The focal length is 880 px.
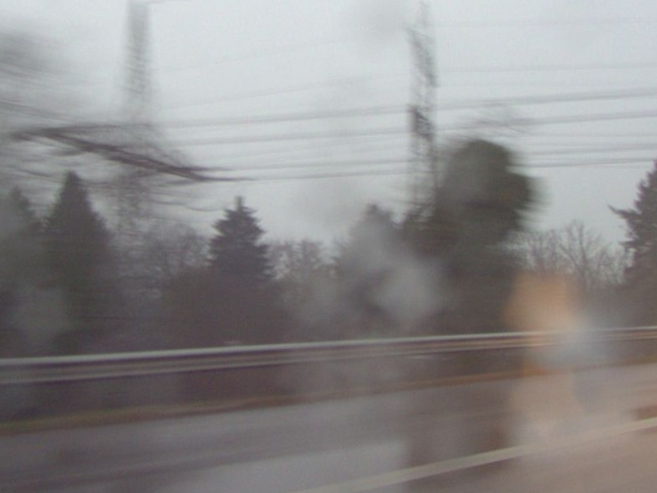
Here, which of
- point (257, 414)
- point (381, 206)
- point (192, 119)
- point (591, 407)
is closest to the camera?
point (257, 414)

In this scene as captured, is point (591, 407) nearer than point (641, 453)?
No

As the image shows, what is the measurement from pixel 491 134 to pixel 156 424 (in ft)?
51.0

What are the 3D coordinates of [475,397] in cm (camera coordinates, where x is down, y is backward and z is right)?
(207, -1292, 204)

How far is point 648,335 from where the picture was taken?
21.9 meters

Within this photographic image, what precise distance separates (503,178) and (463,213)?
124 cm

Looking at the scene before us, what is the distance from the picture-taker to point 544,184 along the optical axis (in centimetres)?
2303

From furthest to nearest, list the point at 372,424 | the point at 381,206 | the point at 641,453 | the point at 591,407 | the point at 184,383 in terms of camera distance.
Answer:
the point at 381,206
the point at 184,383
the point at 591,407
the point at 372,424
the point at 641,453

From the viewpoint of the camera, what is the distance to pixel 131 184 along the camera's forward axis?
17.5 m

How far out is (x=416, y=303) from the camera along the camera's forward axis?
75.3 ft

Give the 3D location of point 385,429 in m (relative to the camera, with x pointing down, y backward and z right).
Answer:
(1.92, -9.76, 0.61)

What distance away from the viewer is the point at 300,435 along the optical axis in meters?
9.29

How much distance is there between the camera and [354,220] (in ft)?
261

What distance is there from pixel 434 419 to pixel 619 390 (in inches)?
188

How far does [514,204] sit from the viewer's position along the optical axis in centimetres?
2250

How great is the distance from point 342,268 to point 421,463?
5694 centimetres

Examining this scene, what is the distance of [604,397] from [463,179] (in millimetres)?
9997

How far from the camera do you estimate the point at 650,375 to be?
659 inches

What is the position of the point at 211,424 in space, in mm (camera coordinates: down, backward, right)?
(1928, -9804, -1313)

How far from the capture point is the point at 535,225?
2421 centimetres

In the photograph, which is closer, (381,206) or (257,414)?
(257,414)

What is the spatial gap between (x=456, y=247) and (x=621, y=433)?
12.7m

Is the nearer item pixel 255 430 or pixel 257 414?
pixel 255 430
